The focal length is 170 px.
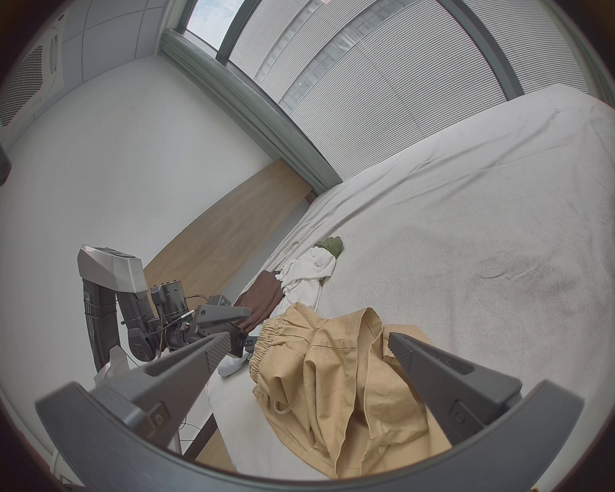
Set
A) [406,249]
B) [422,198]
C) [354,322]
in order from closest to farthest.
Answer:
[354,322] → [406,249] → [422,198]

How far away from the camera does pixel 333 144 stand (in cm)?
119.2

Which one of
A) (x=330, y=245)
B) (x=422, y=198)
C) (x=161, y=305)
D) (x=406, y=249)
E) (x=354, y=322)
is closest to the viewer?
(x=354, y=322)

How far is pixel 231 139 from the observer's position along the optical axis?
120.9cm

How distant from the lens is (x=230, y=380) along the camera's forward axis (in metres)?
0.38

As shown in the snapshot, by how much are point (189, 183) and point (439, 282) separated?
130.2 cm

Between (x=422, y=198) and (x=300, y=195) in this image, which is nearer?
(x=422, y=198)

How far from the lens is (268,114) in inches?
42.24

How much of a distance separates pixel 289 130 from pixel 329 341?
136.8cm

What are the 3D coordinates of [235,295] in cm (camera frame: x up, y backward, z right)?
(-28.8, -93.3, -41.7)

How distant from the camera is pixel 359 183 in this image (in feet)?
3.02

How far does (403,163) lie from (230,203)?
1.01 metres

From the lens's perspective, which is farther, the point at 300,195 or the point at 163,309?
the point at 300,195

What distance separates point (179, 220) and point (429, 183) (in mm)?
1204

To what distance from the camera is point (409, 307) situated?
232 mm

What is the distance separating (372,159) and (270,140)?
80.3 cm

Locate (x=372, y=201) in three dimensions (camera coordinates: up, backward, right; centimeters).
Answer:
(16.7, -60.5, 24.2)

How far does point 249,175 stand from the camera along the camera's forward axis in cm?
124.0

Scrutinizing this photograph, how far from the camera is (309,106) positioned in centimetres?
106.4

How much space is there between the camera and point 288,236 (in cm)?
110.0

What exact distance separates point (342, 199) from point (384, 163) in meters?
0.37

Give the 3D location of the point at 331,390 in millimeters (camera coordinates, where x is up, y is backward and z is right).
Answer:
(-167, -161, 28)

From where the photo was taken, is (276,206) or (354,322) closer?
(354,322)
